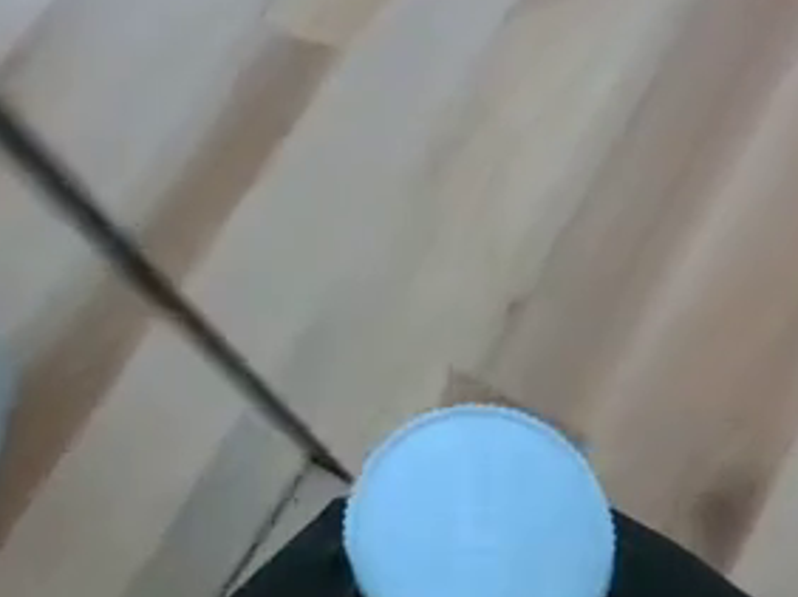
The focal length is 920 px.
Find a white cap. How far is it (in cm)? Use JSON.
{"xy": [479, 516], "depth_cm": 8.5}
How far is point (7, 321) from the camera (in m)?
0.30
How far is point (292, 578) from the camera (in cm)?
8.2
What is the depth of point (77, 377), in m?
0.28
